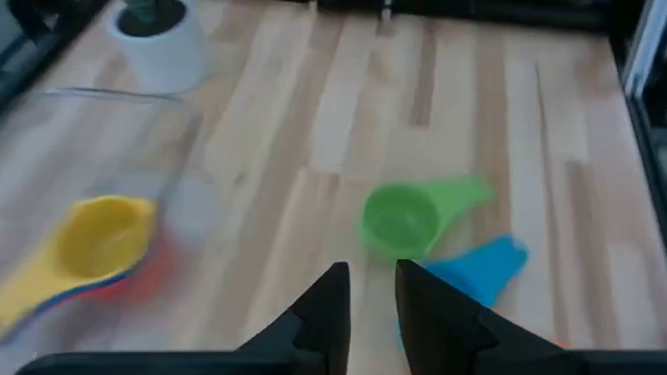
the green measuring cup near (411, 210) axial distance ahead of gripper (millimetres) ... 249
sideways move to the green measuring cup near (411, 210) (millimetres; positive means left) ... -62
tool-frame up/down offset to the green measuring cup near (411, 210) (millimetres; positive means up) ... -67
